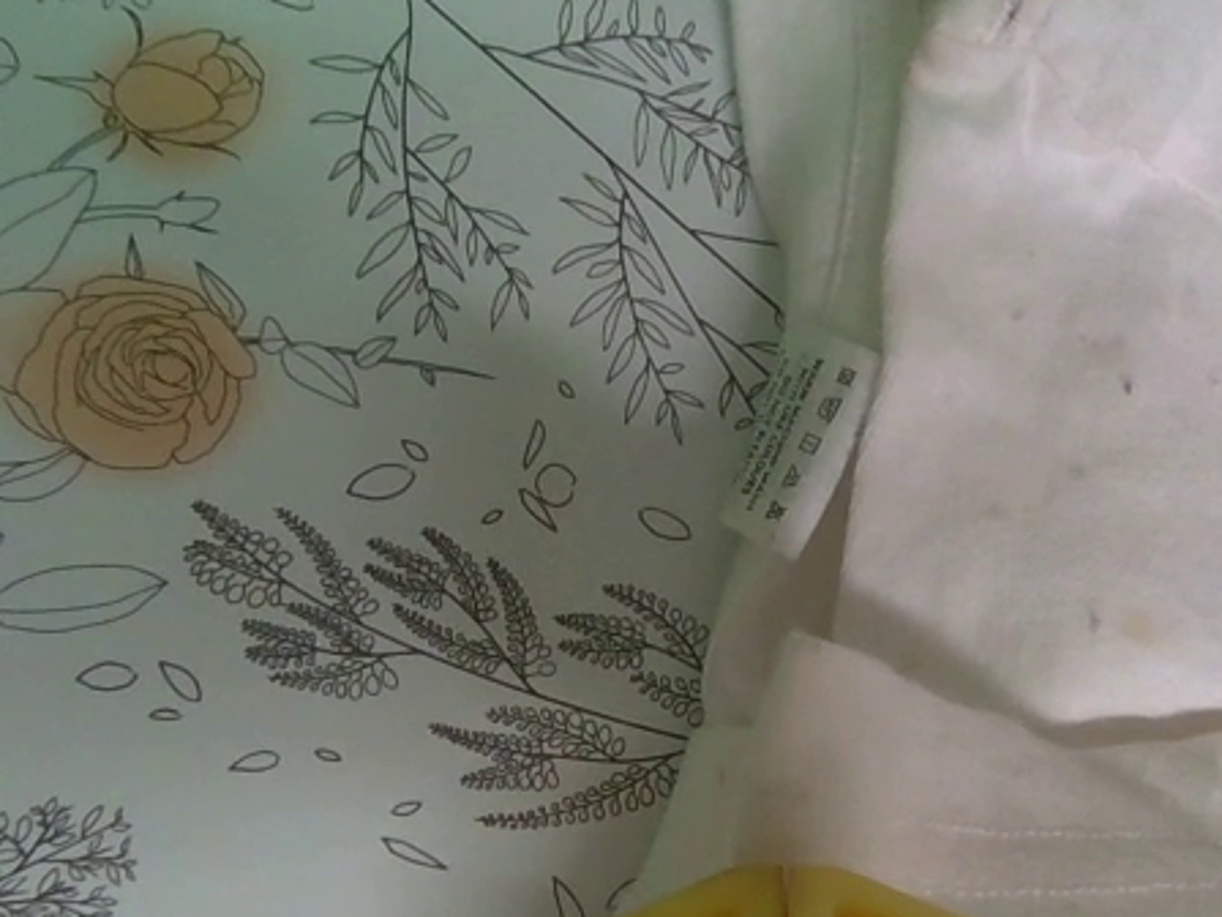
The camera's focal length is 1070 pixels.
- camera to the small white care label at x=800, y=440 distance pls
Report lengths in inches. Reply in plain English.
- The small white care label at x=800, y=440 sits 5.9 inches from the camera.
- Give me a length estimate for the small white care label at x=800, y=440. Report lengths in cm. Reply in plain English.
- A ruler laid along the small white care label at x=800, y=440 would read about 3.1 centimeters.
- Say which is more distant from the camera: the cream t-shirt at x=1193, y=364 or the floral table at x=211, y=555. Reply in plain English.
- Of the cream t-shirt at x=1193, y=364 and the floral table at x=211, y=555, the one with the larger depth is the cream t-shirt.
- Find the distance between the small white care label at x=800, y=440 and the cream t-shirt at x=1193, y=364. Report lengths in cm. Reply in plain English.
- Taking depth into account, the small white care label at x=800, y=440 and the cream t-shirt at x=1193, y=364 are 6.6 centimeters apart.
